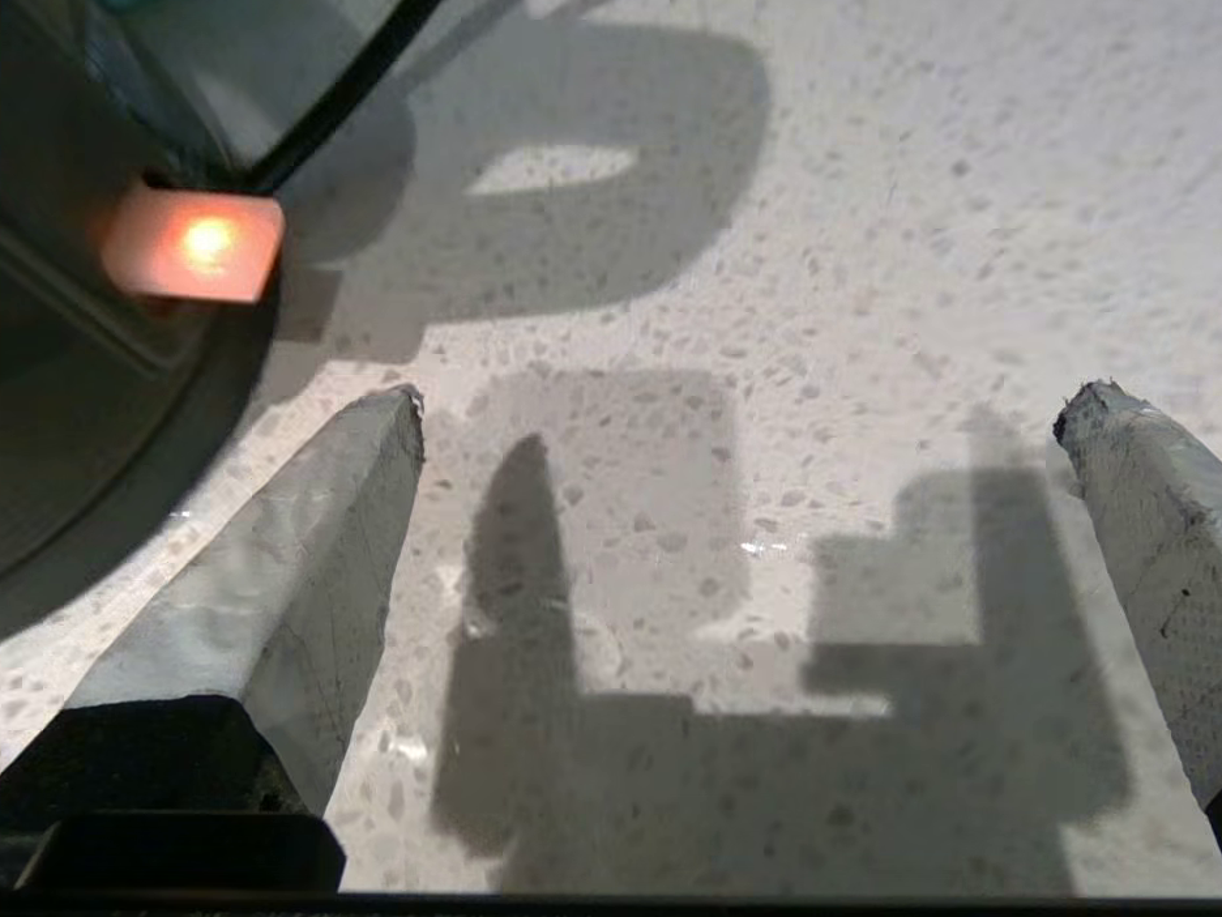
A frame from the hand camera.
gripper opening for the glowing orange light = 1.7 cm.
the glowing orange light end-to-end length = 2.6 cm.
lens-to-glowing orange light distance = 13.2 cm.
